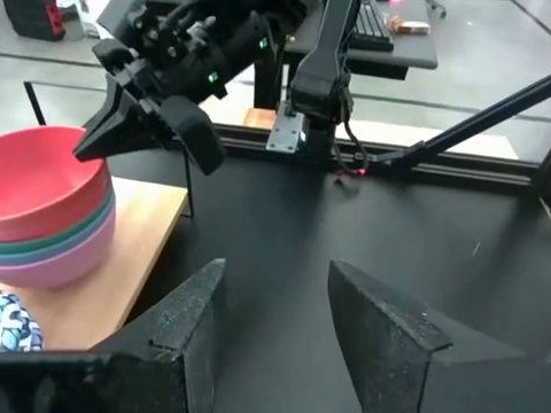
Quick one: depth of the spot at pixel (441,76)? 325.3 cm
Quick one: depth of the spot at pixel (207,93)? 33.3 cm
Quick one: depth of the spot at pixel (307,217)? 54.0 cm
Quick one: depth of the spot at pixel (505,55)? 373.1 cm
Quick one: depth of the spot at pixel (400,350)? 6.9 cm
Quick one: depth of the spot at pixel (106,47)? 34.0 cm
